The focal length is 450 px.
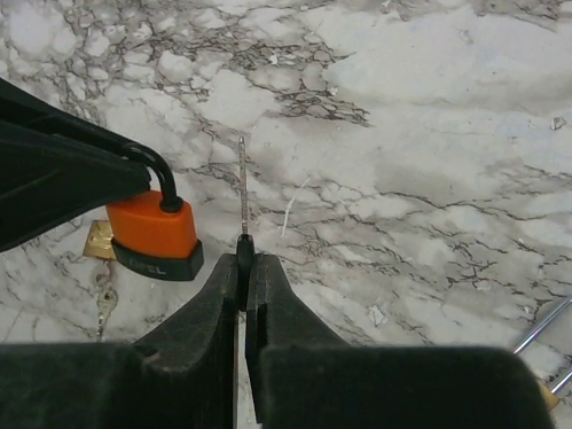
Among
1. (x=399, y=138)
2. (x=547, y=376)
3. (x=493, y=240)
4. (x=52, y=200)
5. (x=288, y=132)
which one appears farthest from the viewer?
(x=288, y=132)

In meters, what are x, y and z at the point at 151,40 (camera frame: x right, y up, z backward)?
(-0.111, 0.144, -0.367)

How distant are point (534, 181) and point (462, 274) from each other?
0.208ft

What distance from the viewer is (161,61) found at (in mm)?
356

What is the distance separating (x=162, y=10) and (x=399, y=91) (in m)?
0.221

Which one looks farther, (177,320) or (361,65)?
(361,65)

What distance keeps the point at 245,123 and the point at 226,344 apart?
246 millimetres

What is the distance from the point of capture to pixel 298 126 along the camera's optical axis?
0.975 feet

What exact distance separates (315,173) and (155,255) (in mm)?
114

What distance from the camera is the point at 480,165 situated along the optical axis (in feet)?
0.834

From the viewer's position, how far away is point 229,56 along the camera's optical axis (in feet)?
1.102

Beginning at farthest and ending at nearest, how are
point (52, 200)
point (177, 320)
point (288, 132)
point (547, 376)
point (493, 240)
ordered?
1. point (288, 132)
2. point (493, 240)
3. point (547, 376)
4. point (52, 200)
5. point (177, 320)

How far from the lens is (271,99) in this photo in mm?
312

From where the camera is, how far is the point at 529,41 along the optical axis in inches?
10.63

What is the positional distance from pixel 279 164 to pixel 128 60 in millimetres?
175

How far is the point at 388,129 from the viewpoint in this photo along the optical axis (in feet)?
0.912

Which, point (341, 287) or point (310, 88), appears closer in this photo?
point (341, 287)

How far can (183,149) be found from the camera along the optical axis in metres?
0.319

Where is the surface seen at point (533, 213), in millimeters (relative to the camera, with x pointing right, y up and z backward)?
(129, 0, -238)

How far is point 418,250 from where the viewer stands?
0.816 ft

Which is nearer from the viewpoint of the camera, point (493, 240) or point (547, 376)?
point (547, 376)

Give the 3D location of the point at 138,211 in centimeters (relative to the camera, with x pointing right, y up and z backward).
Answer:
(-6.9, 0.1, -20.7)

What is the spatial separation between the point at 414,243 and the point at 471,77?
109mm
